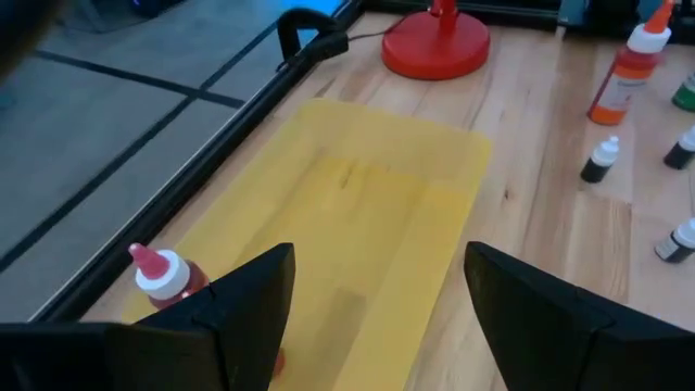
[request] Do you disagree or agree: the gripper isn't to the right of the red bottle at <169, 277> in the wrist camera image.
[reply] Disagree
[request] If this image were shown on a transparent display and viewed from its front, is the red-capped bottle at <635, 63> to the right or left of the red bottle at <169, 277>?
[reply] Right
[request] To make the red bottle at <169, 277> as far from the camera as the red-capped bottle at <635, 63>, which way would the red bottle at <169, 277> need to move, away from the camera or toward the camera?
[reply] Away from the camera
